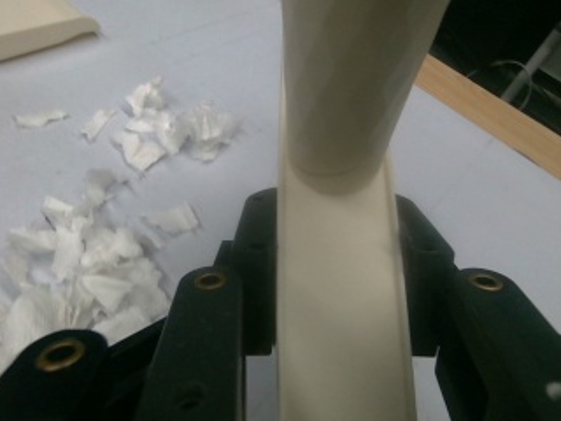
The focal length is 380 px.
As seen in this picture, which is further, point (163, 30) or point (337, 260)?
point (163, 30)

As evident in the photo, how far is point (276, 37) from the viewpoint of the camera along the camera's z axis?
0.334 meters

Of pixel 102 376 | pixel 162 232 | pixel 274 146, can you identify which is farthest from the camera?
pixel 274 146

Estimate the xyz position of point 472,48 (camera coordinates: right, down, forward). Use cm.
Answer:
(77.7, -65.7, 150.2)

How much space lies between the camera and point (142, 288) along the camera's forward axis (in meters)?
0.185

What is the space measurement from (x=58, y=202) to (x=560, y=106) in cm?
167.1

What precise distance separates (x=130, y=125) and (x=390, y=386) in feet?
0.742

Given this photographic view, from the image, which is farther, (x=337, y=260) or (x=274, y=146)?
(x=274, y=146)

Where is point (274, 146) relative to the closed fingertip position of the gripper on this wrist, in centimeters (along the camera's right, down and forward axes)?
(-1.7, -4.9, 14.3)

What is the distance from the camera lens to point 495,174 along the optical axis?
27.8 cm

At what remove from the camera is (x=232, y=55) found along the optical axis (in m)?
0.308

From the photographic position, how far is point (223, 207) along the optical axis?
0.220 meters

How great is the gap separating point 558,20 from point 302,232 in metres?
1.595

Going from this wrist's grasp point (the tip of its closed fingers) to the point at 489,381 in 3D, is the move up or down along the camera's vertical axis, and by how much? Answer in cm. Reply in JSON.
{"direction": "down", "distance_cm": 1.9}

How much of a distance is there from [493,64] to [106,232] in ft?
5.472

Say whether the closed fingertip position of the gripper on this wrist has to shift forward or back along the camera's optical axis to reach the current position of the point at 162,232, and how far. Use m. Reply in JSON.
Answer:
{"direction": "forward", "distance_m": 0.092}

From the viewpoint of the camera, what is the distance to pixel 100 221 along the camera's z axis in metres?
0.202

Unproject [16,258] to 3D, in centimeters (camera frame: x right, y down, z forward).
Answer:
(-12.4, 2.3, 18.3)

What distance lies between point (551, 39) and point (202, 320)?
1623 mm

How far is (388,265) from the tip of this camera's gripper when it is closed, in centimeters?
3.2

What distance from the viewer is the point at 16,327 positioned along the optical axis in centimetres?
16.6

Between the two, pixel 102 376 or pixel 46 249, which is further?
pixel 46 249

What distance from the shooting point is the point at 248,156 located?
0.246 m

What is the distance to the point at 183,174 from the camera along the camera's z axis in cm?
22.9

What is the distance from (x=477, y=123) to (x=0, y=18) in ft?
1.291

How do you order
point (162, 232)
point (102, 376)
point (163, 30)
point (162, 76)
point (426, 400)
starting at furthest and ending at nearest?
point (163, 30) → point (162, 76) → point (162, 232) → point (426, 400) → point (102, 376)

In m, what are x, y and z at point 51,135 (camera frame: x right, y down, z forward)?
(-0.135, -0.044, 0.229)
